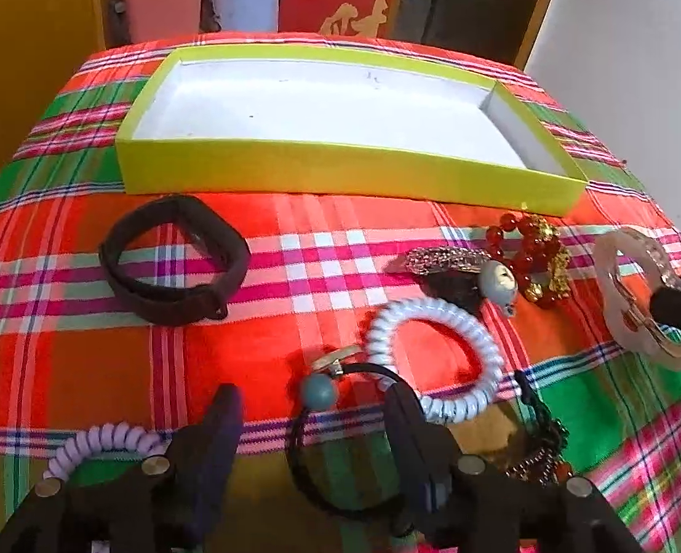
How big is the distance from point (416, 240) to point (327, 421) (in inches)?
3.96

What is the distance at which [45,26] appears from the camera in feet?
1.275

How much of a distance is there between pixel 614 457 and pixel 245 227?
0.684ft

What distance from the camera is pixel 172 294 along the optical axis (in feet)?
0.418

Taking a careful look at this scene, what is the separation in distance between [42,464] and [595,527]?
0.537 ft

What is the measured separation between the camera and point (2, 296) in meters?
0.123

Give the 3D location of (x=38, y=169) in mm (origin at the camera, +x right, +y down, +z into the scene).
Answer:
(-190, -71, 177)

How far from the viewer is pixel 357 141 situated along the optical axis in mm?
232

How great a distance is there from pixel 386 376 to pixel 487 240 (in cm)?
9.8

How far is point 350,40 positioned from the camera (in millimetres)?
379

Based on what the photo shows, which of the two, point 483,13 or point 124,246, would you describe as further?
point 483,13

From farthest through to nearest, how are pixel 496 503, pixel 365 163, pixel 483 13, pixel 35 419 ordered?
1. pixel 483 13
2. pixel 365 163
3. pixel 35 419
4. pixel 496 503

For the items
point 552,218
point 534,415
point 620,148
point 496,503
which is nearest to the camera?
point 496,503

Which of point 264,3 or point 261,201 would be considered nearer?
point 261,201

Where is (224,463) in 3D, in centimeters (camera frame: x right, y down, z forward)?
(-2.9, 4.7, 8.4)

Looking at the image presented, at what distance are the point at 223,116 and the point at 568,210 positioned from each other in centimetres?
24.3

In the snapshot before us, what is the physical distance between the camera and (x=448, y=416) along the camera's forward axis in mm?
125

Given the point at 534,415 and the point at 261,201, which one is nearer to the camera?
the point at 534,415

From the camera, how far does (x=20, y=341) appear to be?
11.3 cm

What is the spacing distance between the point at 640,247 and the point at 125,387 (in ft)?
0.781

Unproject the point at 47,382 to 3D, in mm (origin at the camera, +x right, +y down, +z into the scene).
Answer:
(-111, 40, 108)

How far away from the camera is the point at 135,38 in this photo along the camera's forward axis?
0.674 m

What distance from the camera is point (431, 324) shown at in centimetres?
15.6
